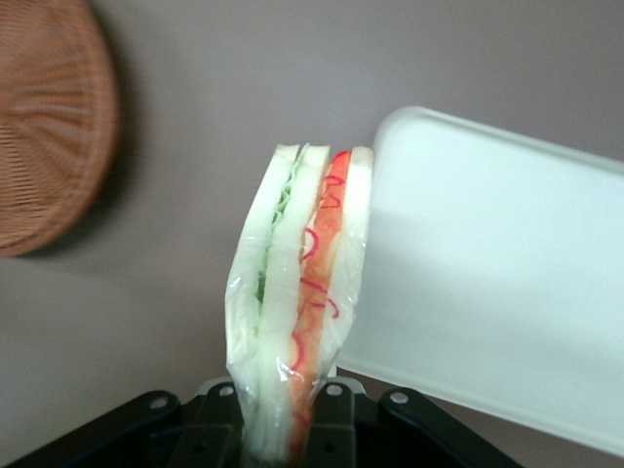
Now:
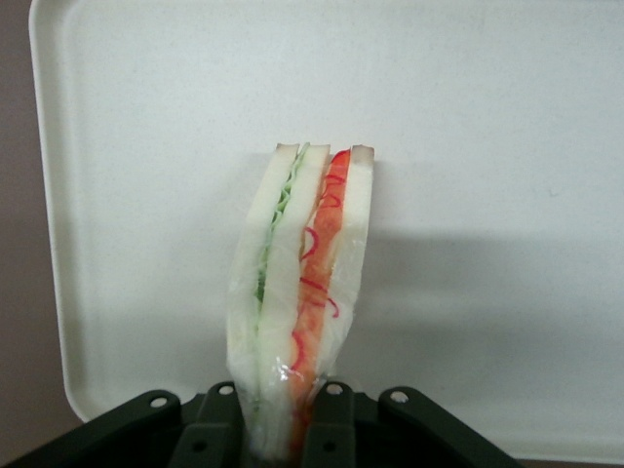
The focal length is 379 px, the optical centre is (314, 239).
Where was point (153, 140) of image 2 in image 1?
[418, 205]
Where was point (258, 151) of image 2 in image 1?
[478, 227]
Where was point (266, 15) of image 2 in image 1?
[508, 155]
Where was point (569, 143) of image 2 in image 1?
out of view
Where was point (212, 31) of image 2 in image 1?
[474, 156]
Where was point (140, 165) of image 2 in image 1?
[406, 216]
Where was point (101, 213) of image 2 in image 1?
[373, 237]
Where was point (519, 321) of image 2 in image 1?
[598, 362]
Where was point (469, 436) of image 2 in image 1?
on the gripper
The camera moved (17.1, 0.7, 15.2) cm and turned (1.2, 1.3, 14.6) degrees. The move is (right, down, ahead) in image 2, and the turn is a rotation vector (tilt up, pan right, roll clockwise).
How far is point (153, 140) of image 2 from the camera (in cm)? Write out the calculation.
In image 1: (418, 205)
Lens distortion: small
With the camera's turn undone = (418, 205) rotated by (-1.2, -1.3, -14.6) degrees = (398, 189)
Shift in x = 398 - 153 = 245 px
Pixels from centre = 398 - 314 = 84 px
Depth = (focal length * move right - pixels from centre * move ahead) / shift = (379 * 17.1 - 84 * 15.2) / 245 = (6480.9 - 1276.8) / 245 = 5204.1 / 245 = 21.2 cm
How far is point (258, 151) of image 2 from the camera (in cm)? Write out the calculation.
In image 1: (478, 227)
Lens distortion: small
With the camera's turn undone = (478, 227) rotated by (-1.2, -1.3, -14.6) degrees = (461, 196)
Shift in x = 461 - 258 = 203 px
Pixels from centre = 461 - 314 = 147 px
Depth = (focal length * move right - pixels from centre * move ahead) / shift = (379 * 17.1 - 147 * 15.2) / 203 = (6480.9 - 2234.4) / 203 = 4246.5 / 203 = 20.9 cm
